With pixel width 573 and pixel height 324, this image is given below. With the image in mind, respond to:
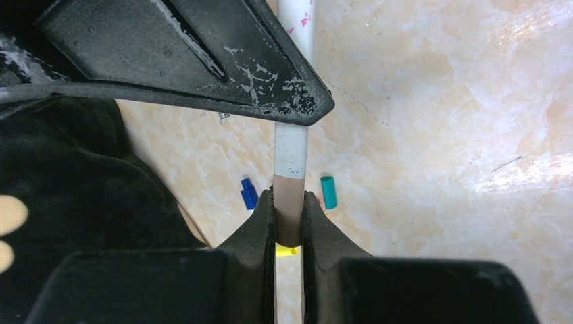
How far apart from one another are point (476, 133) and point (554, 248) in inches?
4.05

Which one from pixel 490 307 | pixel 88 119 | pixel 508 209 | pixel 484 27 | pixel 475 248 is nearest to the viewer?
pixel 490 307

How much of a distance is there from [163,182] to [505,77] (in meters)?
0.394

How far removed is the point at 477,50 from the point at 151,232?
383mm

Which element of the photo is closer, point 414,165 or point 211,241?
point 414,165

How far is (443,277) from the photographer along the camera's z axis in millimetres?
32

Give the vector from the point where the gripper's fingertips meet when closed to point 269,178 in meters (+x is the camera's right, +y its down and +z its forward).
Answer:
(-0.024, -0.002, 0.165)

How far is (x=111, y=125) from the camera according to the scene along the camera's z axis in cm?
37.8

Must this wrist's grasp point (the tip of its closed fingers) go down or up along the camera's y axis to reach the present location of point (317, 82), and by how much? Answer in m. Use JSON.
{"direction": "up", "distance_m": 0.046}

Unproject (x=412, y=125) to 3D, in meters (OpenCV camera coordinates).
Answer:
(0.095, -0.028, 0.229)

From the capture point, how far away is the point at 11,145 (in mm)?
294

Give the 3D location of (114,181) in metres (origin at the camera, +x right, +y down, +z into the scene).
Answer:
(-0.212, 0.024, 0.347)

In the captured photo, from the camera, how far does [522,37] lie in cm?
18.1

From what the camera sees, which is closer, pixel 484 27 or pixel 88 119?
pixel 484 27

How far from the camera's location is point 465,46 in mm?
196

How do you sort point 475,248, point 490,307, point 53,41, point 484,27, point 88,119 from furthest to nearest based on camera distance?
point 88,119 > point 475,248 > point 484,27 > point 53,41 > point 490,307

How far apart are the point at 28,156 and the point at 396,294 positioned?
0.392 meters

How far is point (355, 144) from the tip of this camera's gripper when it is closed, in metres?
0.126

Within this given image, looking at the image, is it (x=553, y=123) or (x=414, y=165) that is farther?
(x=414, y=165)

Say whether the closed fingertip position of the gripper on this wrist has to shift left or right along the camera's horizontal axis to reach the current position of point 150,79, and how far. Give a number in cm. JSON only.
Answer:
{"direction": "left", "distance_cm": 4.4}

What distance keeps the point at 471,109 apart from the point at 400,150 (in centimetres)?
5.9

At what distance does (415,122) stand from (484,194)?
0.076 m

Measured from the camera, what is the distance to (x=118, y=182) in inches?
13.78

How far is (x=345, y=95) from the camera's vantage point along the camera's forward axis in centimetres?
24.6

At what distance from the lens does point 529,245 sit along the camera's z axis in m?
0.219

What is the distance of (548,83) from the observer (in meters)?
0.183

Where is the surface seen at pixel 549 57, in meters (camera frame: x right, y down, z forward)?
(0.159, -0.065, 0.178)
